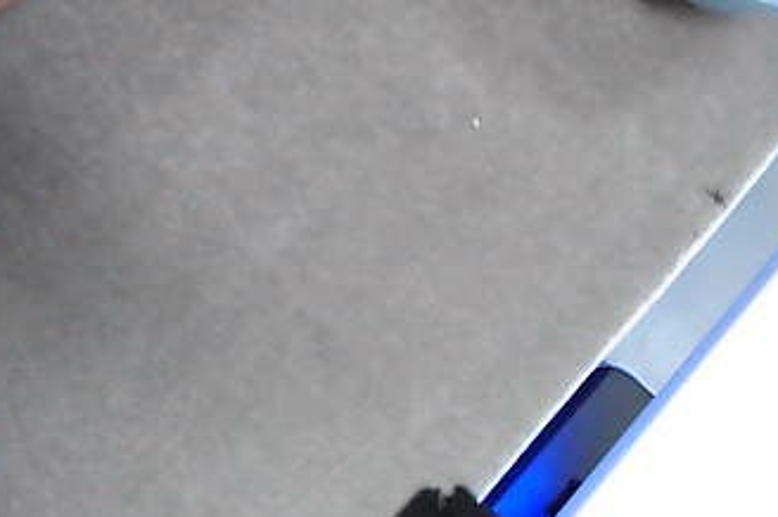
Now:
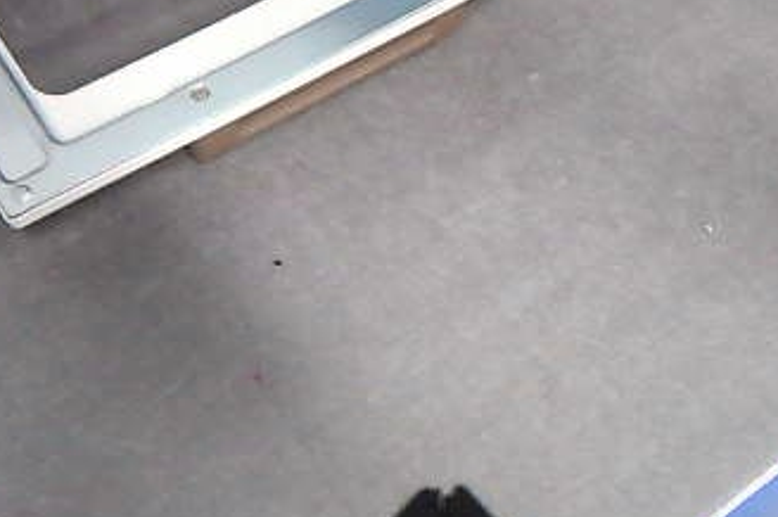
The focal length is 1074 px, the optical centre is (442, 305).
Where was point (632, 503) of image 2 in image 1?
[431, 458]
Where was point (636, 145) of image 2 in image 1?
[382, 32]
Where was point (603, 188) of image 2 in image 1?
[351, 91]
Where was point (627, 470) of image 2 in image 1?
[421, 421]
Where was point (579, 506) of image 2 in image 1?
[374, 472]
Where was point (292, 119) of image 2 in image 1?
out of view
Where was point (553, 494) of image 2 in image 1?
[344, 465]
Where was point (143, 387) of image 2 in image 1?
out of view
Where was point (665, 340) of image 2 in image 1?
[444, 264]
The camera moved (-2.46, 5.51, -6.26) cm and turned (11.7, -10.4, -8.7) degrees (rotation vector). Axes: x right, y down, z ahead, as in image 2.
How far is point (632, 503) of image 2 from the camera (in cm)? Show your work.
Match in image 1: (431, 458)
Lens distortion: small
With the camera's turn undone = (431, 458) rotated by (-11.7, 10.4, 8.7) degrees = (590, 707)
Shift in y = 707 - 503 = 204 px
Pixels from centre = 707 - 305 = 402 px
Depth = (focal length · move down - pixels from centre · move ahead) / shift = (1074 · 5.51 - 402 · (-6.26)) / 204 = (5917.74 - (-2516.52)) / 204 = 8434.26 / 204 = 41.3 cm
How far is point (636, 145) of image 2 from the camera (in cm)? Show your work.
Match in image 1: (382, 32)
Lens distortion: small
With the camera's turn undone = (382, 32) rotated by (-11.7, 10.4, 8.7) degrees = (601, 264)
Shift in y = 264 - 145 = 119 px
Pixels from centre = 264 - 305 = -41 px
Depth = (focal length · move down - pixels from centre · move ahead) / shift = (1074 · 5.51 - (-41) · (-6.26)) / 119 = (5917.74 - 256.66) / 119 = 5661.08 / 119 = 47.6 cm
